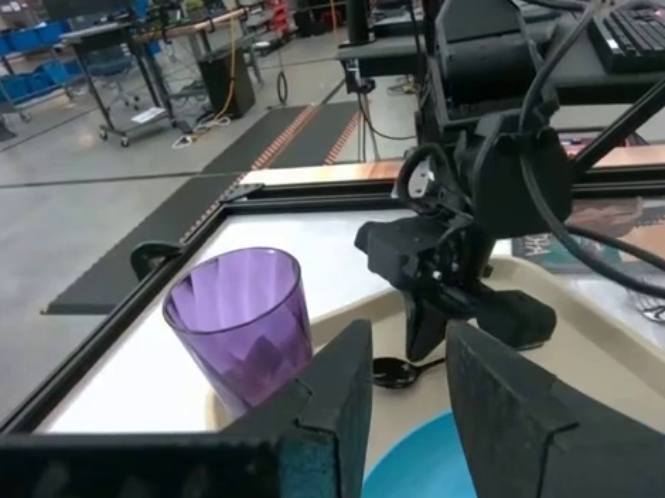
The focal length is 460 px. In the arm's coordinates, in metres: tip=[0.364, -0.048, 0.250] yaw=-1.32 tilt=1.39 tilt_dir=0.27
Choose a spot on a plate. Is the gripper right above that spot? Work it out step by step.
Plate: pixel (418, 478)
Going straight down, the gripper lands: below the image
Error right in the image ≈ 0.000 m
Error up in the image ≈ 0.114 m
Image right, in the arm's axes = (cos(yaw), sin(yaw)) = (cos(-1.32), sin(-1.32)) = (0.248, -0.969)
Image up, in the arm's axes = (-sin(yaw), cos(yaw)) = (0.969, 0.248)
Move = error right × image right + error up × image up = 0.000 × (0.248, -0.969) + 0.114 × (0.969, 0.248) = (0.110, 0.028) m
New position = tip + move = (0.364, -0.048) + (0.110, 0.028) = (0.474, -0.020) m
Length of the move = √(0.110² + 0.028²) = 0.114 m
Lined up (within 0.02 m)? 0.114 ≥ 0.02, so no
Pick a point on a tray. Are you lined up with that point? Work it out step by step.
Tray: pixel (597, 355)
Going straight down, the gripper lands: below the image
Error right in the image ≈ 0.169 m
Error up in the image ≈ 0.222 m
Image right, in the arm's axes = (cos(yaw), sin(yaw)) = (cos(-1.32), sin(-1.32)) = (0.248, -0.969)
Image up, in the arm's axes = (-sin(yaw), cos(yaw)) = (0.969, 0.248)
Move = error right × image right + error up × image up = 0.169 × (0.248, -0.969) + 0.222 × (0.969, 0.248) = (0.257, -0.109) m
New position = tip + move = (0.364, -0.048) + (0.257, -0.109) = (0.621, -0.157) m
Length of the move = √(0.257² + (-0.109)²) = 0.279 m
Lined up (within 0.02 m)? 0.279 ≥ 0.02, so no
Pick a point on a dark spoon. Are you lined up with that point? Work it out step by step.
Dark spoon: pixel (396, 374)
Going straight down, the gripper lands: below the image
Error right in the image ≈ -0.009 m
Error up in the image ≈ 0.223 m
Image right, in the arm's axes = (cos(yaw), sin(yaw)) = (cos(-1.32), sin(-1.32)) = (0.248, -0.969)
Image up, in the arm's axes = (-sin(yaw), cos(yaw)) = (0.969, 0.248)
Move = error right × image right + error up × image up = -0.009 × (0.248, -0.969) + 0.223 × (0.969, 0.248) = (0.214, 0.064) m
New position = tip + move = (0.364, -0.048) + (0.214, 0.064) = (0.578, 0.016) m
Length of the move = √(0.214² + 0.064²) = 0.223 m
Lined up (within 0.02 m)? 0.223 ≥ 0.02, so no
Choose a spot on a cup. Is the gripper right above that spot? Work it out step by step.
Cup: pixel (232, 306)
Going straight down, the gripper lands: below the image
Error right in the image ≈ -0.129 m
Error up in the image ≈ 0.204 m
Image right, in the arm's axes = (cos(yaw), sin(yaw)) = (cos(-1.32), sin(-1.32)) = (0.248, -0.969)
Image up, in the arm's axes = (-sin(yaw), cos(yaw)) = (0.969, 0.248)
Move = error right × image right + error up × image up = -0.129 × (0.248, -0.969) + 0.204 × (0.969, 0.248) = (0.166, 0.176) m
New position = tip + move = (0.364, -0.048) + (0.166, 0.176) = (0.530, 0.128) m
Length of the move = √(0.166² + 0.176²) = 0.242 m
Lined up (within 0.02 m)? 0.242 ≥ 0.02, so no
